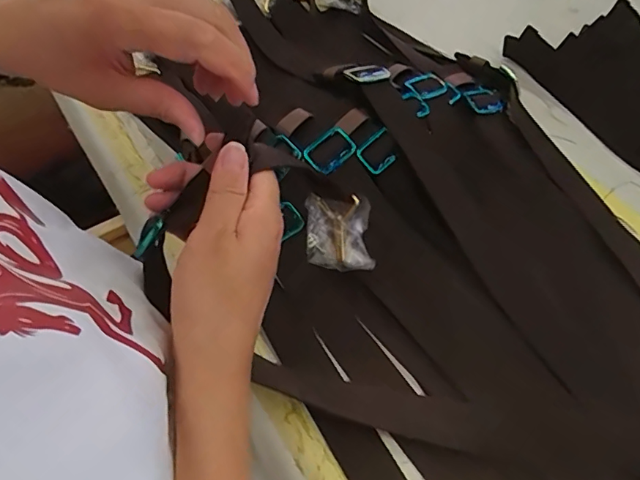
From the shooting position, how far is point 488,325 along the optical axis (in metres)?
0.39

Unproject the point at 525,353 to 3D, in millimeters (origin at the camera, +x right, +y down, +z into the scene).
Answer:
(162, 89, 378)

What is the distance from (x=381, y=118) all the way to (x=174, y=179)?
0.22 metres

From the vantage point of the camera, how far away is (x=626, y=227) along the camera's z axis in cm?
46.7

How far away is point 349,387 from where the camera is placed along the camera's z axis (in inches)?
14.25

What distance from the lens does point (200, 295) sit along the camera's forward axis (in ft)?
0.86

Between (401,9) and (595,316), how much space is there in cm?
70.1

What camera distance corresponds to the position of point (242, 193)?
305 millimetres

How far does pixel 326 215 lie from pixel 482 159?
0.629ft

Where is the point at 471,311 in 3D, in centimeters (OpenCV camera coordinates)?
(12.5, 5.9, 39.8)

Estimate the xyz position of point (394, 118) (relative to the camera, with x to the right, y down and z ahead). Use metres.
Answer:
(0.071, -0.117, 0.461)

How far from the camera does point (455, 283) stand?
1.352ft

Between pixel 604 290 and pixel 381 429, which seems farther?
pixel 604 290

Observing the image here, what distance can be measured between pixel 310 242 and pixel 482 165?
202mm

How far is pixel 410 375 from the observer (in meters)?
0.37

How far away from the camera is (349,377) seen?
366 mm

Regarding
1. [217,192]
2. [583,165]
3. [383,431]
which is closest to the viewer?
[217,192]

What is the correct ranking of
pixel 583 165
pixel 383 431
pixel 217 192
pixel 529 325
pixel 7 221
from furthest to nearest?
pixel 583 165
pixel 529 325
pixel 383 431
pixel 217 192
pixel 7 221

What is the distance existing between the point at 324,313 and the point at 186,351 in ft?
0.52

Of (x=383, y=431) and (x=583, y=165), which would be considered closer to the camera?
(x=383, y=431)

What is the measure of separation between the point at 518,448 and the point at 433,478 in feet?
0.21

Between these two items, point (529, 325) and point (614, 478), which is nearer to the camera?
point (614, 478)

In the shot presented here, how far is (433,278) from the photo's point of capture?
413 millimetres
